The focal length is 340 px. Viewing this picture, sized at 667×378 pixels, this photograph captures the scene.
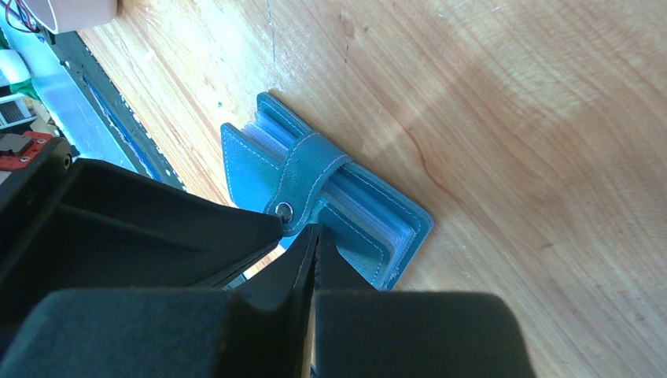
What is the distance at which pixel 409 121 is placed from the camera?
118mm

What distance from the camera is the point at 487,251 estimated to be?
0.12 m

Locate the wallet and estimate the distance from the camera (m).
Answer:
(252, 165), 0.162 m

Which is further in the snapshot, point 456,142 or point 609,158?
point 456,142

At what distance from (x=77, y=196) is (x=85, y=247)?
0.060 ft

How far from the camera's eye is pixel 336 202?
138mm

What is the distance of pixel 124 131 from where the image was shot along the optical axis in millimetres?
400

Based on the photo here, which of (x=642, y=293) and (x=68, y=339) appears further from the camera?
(x=642, y=293)

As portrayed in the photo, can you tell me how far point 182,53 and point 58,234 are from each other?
0.15 meters

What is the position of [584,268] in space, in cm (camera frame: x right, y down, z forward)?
(7.5, 2.4, 9.9)

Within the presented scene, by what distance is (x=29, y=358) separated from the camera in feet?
0.10

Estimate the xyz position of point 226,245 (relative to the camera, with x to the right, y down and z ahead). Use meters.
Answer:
(-0.040, 0.022, 0.131)

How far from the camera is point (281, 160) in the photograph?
0.15 m

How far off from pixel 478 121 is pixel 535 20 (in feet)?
0.10

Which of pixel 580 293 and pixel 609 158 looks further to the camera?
pixel 580 293

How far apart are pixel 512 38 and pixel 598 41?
0.71 inches

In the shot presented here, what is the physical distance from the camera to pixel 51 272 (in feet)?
0.33

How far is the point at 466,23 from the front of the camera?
0.298 ft
